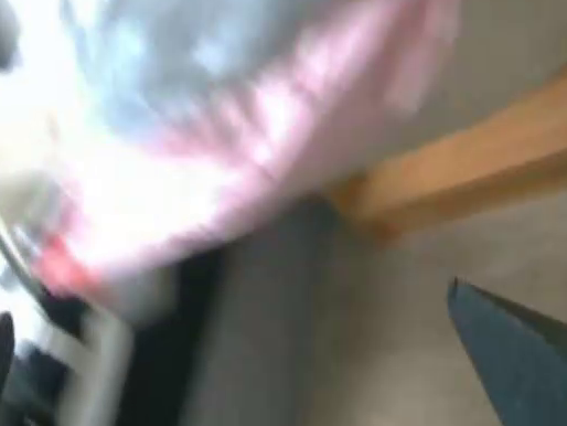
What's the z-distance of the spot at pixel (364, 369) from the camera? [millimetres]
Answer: 752 mm
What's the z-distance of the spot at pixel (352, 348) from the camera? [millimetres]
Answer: 784 mm
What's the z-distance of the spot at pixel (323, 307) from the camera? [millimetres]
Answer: 850 mm
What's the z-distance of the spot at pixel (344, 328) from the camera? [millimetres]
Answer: 809 mm
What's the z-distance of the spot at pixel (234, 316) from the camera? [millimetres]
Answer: 735 mm
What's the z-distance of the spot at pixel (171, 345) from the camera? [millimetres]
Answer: 665 mm
